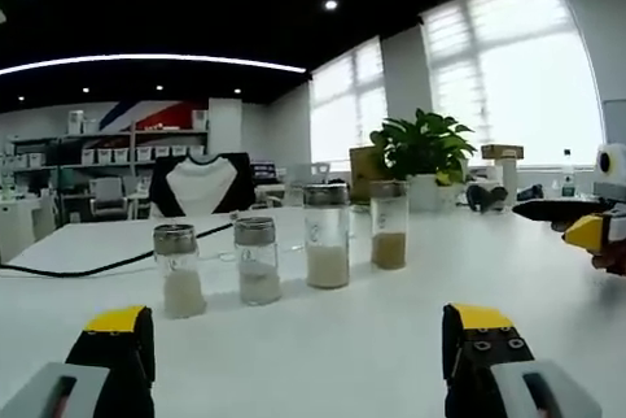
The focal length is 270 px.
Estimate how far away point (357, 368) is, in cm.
16.1
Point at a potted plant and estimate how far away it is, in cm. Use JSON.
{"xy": [425, 152], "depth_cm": 86.1}
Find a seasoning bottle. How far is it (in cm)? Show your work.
Location: (324, 199)
Edges: (306, 236), (348, 235)
Span in the image = √((348 − 306)² + (236 − 235)²) = 42 px
True span ≈ 4.9 cm
Depth = focal length × true span ÷ span in the image = 270 × 4.9 ÷ 42 = 31.5 cm
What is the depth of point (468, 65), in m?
2.027
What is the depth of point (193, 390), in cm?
13.3
